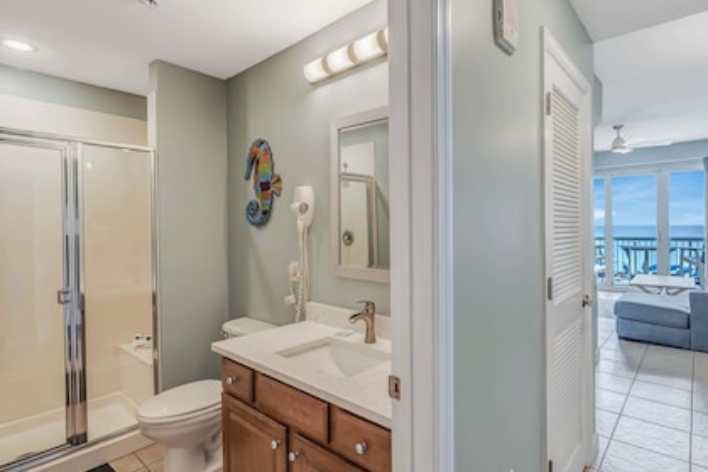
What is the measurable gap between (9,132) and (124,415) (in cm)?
182

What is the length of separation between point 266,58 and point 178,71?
0.62m

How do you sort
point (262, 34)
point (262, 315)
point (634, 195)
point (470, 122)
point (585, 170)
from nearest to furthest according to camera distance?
point (470, 122) < point (585, 170) < point (262, 34) < point (262, 315) < point (634, 195)

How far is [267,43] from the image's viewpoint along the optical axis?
238cm

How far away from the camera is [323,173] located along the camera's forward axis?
87.9 inches

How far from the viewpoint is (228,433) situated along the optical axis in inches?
70.1

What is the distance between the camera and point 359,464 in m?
1.19

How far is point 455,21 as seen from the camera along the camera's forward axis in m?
0.97

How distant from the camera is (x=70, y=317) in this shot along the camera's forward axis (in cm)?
263

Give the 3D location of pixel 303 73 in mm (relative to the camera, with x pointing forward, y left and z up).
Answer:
(2343, 276, 946)

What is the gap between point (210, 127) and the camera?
289 cm

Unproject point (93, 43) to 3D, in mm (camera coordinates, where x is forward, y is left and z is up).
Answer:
(2426, 1476, 1113)

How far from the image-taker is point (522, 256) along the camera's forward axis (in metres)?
1.32

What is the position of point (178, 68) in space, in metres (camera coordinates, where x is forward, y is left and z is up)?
(2.73, 1.14, 1.11)

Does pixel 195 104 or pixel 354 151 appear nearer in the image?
pixel 354 151

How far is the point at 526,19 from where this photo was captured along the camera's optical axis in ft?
4.33

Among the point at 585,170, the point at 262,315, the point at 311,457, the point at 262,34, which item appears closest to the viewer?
the point at 311,457

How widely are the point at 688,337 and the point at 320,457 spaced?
4186 mm

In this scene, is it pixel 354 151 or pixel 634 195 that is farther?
pixel 634 195

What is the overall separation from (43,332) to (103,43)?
1827 mm

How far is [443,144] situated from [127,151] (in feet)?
8.02

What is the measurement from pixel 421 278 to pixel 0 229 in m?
2.86

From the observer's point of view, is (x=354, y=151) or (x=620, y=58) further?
(x=620, y=58)
